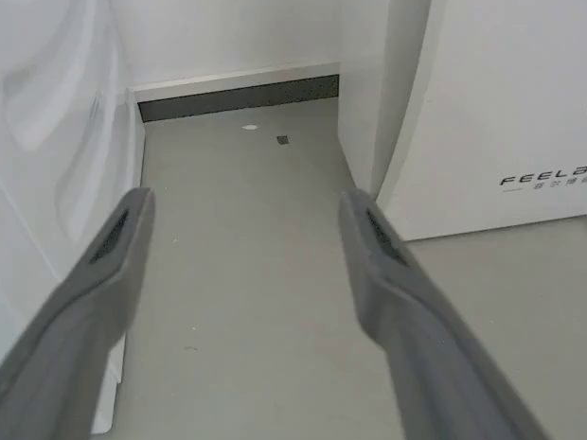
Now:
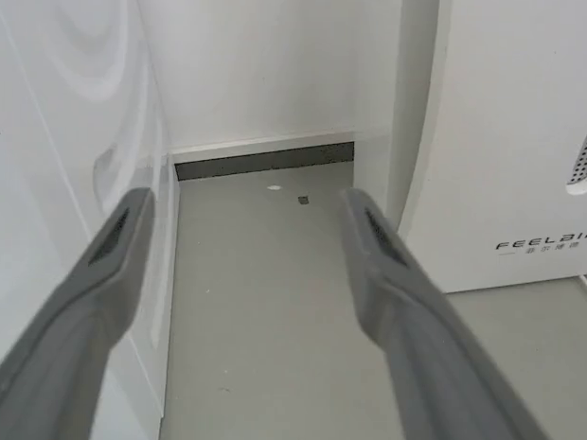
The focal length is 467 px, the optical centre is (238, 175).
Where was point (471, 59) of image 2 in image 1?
out of view
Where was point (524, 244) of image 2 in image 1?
[532, 179]
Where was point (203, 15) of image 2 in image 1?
out of view
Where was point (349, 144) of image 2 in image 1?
[334, 77]
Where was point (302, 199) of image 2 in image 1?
[281, 138]
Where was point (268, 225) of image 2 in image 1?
[243, 168]
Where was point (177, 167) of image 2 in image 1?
[140, 106]
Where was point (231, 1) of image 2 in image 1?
out of view
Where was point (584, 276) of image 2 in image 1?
out of view
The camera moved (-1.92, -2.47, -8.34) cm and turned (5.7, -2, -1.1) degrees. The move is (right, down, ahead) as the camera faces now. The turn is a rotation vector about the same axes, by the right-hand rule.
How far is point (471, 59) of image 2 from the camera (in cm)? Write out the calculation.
Same point in image 1: out of view, so can't triangulate
Depth ≈ 40.0 cm
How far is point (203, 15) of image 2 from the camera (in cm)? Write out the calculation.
Same point in image 1: out of view, so can't triangulate
Depth ≈ 73.5 cm
